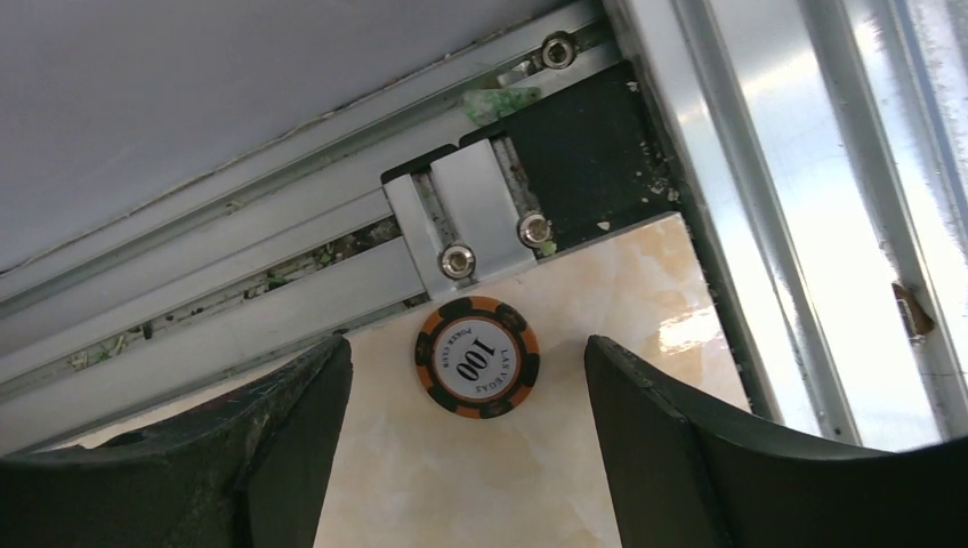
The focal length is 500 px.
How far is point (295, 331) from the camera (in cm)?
18.8
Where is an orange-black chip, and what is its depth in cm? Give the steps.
Pixel: (475, 353)
Endpoints: (414, 357), (539, 357)
Span in the image = 539 - 414 = 125 px
True span ~ 4.0 cm
Distance from the camera = focal length * true span / span in the image = 500 * 4.0 / 125 = 16.0 cm
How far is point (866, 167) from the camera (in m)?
0.13
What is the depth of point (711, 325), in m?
0.15
